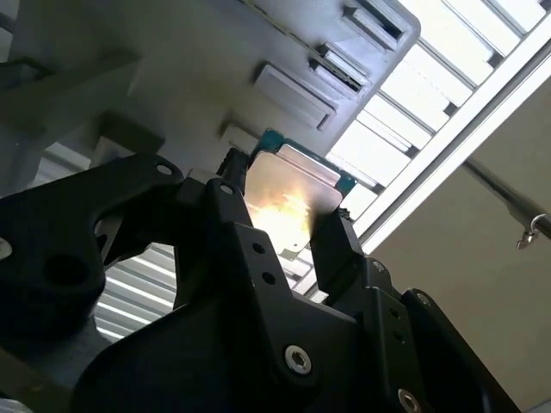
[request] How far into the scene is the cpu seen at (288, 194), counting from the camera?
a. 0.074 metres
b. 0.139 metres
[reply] b
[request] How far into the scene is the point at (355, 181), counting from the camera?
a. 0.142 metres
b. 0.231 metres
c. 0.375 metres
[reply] a
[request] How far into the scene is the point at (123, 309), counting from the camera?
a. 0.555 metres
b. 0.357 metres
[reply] b
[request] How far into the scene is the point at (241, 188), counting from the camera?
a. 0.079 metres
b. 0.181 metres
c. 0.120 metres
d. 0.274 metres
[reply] c
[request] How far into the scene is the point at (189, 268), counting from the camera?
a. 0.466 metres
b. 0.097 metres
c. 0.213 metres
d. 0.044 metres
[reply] b
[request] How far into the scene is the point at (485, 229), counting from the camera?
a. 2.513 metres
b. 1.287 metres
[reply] b
